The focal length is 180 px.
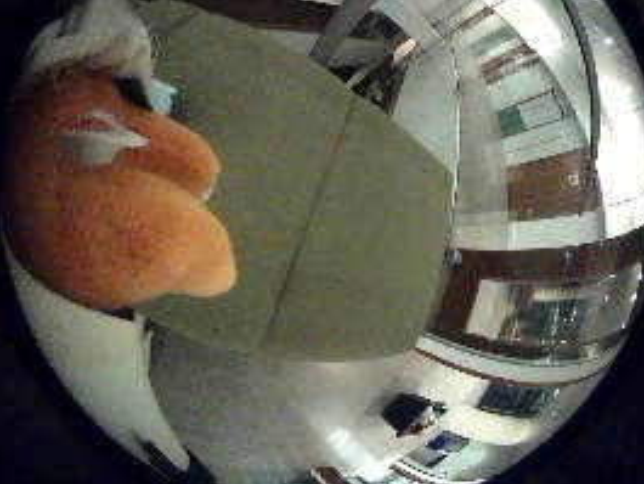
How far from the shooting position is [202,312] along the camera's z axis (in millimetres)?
318

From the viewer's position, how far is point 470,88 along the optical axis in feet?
5.008

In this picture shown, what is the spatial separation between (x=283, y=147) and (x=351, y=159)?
175 millimetres

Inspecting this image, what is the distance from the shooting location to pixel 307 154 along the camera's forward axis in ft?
1.208

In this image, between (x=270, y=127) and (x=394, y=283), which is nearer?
(x=270, y=127)

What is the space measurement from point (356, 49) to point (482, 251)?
5688 millimetres

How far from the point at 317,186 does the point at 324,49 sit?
5.461m

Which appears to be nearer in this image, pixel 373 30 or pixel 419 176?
pixel 419 176

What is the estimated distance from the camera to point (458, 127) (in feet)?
5.382

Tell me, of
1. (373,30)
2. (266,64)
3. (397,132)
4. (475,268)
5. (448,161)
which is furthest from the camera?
(373,30)

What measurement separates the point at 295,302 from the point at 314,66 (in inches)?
23.56

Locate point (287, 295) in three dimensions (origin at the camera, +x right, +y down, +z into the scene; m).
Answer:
(-0.070, 0.113, 0.384)

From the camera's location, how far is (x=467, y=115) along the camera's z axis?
1.571 meters

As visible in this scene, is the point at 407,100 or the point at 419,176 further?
the point at 407,100

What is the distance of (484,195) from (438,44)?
4307mm

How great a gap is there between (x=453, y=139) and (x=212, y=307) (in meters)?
2.756

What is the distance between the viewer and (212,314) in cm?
32.7

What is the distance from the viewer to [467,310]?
1.168 metres

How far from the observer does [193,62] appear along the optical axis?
0.214 m

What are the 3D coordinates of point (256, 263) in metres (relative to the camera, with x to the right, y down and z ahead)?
(-0.127, 0.047, 0.353)

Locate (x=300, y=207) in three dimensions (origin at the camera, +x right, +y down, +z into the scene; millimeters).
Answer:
(-47, -70, 378)

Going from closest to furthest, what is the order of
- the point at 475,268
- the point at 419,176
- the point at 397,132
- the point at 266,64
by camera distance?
the point at 266,64, the point at 397,132, the point at 419,176, the point at 475,268

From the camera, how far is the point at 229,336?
13.60 inches
